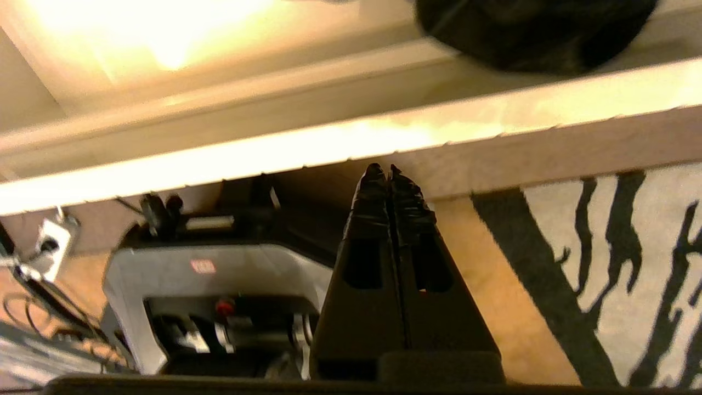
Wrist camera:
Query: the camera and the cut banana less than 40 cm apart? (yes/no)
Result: I don't see a cut banana.
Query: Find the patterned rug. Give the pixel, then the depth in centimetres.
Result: <630, 263>, 67 cm
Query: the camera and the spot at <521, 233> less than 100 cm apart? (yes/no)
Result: Yes.
